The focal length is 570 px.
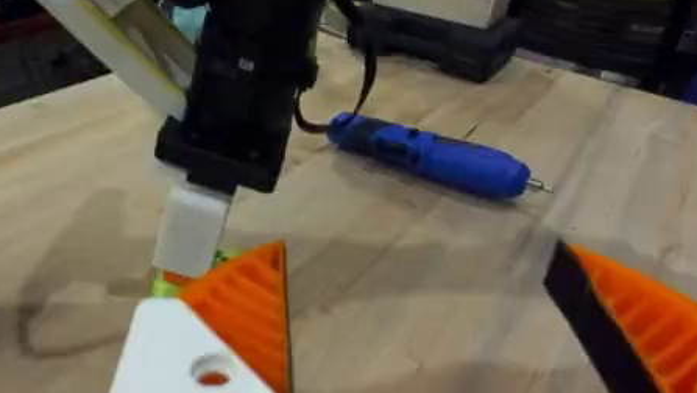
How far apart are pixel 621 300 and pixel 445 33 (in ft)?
2.467

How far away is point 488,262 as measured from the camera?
0.480 meters

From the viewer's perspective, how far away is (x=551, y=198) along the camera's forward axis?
1.918 ft

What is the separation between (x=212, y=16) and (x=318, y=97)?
453 mm

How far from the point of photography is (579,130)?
73.6 cm

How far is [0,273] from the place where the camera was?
1.264ft

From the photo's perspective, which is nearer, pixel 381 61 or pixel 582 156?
pixel 582 156

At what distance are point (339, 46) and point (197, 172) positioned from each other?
65.3 centimetres

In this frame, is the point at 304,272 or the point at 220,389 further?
the point at 304,272

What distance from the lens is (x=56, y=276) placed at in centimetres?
39.2

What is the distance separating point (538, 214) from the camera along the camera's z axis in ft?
1.823

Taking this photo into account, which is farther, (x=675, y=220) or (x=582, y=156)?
(x=582, y=156)

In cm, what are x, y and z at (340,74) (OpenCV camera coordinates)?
(-1.2, -16.8, 79.9)

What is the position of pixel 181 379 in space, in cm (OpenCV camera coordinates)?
(-2.9, 3.2, 9.6)

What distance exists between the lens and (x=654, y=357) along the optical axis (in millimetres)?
125

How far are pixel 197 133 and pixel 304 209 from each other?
225 mm

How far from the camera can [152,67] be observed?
300mm

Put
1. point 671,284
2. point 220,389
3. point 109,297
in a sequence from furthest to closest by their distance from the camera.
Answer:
point 671,284
point 109,297
point 220,389

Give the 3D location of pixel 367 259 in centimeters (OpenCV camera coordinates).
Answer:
(1.5, 5.1, 46.1)

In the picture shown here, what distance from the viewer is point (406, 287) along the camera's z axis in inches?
17.30

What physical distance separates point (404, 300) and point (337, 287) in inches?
1.99

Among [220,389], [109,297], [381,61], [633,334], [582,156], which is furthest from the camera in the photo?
[381,61]

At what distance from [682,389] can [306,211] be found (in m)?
0.404
